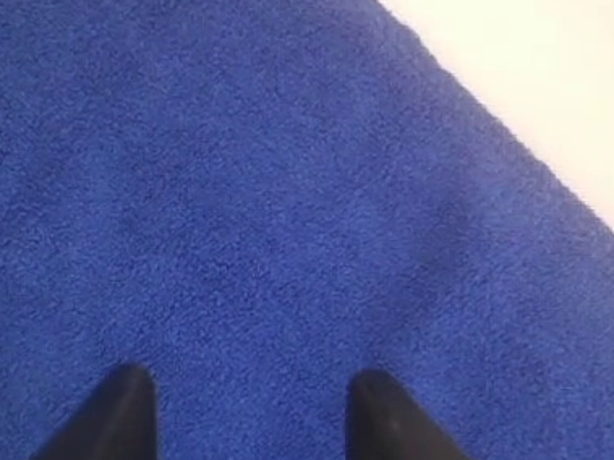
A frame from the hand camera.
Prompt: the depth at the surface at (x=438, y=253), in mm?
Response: ~185 millimeters.

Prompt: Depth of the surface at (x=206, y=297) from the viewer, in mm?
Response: ~184 millimeters.

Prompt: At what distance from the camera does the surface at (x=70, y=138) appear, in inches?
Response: ~7.7 inches.

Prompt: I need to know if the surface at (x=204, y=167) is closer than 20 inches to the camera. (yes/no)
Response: Yes.

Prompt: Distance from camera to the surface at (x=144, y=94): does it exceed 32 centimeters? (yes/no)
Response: No.

